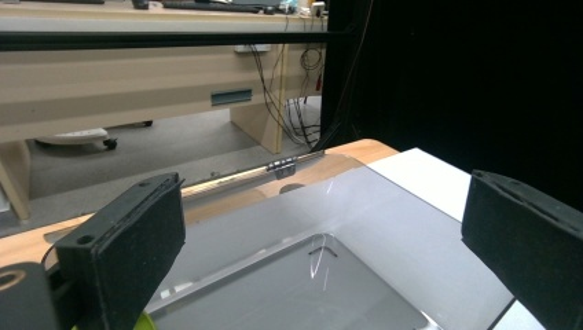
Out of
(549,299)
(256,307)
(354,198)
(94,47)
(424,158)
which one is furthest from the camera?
(94,47)

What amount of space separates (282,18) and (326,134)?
1.883 ft

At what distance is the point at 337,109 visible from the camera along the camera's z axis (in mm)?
1435

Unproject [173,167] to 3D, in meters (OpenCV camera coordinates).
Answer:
(-0.630, 0.012, 1.584)

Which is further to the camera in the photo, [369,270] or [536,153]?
[536,153]

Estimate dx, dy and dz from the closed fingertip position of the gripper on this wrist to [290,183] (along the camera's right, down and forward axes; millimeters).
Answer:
(-11, 9, 156)

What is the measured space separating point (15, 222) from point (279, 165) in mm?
1426

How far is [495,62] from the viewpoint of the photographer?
1.04 meters

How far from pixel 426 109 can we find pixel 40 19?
4.713ft

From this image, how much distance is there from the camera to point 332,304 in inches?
9.90

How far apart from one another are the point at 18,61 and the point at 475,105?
159.8cm

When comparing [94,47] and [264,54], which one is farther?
[264,54]

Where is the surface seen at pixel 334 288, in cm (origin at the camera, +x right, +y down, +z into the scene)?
(3.8, 11.0, 26.6)

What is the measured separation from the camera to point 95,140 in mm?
1623

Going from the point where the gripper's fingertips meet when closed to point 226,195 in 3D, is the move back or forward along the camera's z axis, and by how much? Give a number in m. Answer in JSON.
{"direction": "forward", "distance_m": 0.117}

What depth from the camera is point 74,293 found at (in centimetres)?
5.5

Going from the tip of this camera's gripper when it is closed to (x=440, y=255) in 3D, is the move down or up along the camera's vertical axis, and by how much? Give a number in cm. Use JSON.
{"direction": "down", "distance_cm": 6.0}

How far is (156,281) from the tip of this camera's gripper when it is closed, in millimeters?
62

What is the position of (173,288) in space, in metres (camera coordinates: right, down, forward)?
(-0.100, 0.104, 0.249)

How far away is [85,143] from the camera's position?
171.7 cm

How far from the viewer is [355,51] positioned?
126.7cm

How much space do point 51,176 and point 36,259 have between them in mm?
1474

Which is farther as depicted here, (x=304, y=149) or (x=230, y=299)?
(x=304, y=149)

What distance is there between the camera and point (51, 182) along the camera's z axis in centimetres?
140.4

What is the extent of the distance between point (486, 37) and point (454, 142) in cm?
41.0

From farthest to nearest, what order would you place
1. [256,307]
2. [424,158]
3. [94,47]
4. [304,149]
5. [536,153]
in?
[304,149] > [536,153] > [94,47] > [424,158] > [256,307]

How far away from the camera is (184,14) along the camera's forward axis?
1.14 metres
